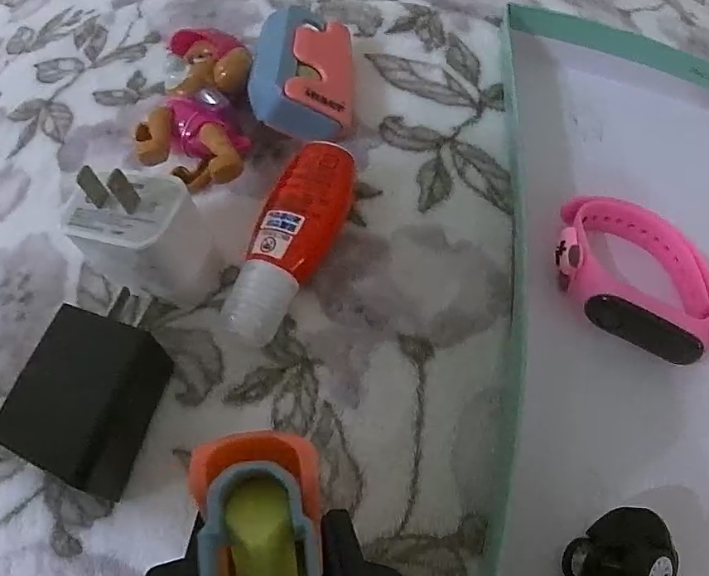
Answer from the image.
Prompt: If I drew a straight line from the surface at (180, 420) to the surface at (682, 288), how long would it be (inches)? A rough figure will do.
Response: roughly 7 inches

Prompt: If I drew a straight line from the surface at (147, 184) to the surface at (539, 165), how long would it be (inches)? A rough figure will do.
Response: roughly 6 inches

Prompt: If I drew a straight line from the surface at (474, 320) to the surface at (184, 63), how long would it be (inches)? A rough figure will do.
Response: roughly 6 inches

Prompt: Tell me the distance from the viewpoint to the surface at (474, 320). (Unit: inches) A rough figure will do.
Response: I'd say 6 inches.

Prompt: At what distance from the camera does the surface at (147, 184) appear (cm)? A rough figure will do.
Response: Estimated at 15 centimeters.

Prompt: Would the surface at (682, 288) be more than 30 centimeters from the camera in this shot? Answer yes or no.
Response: no

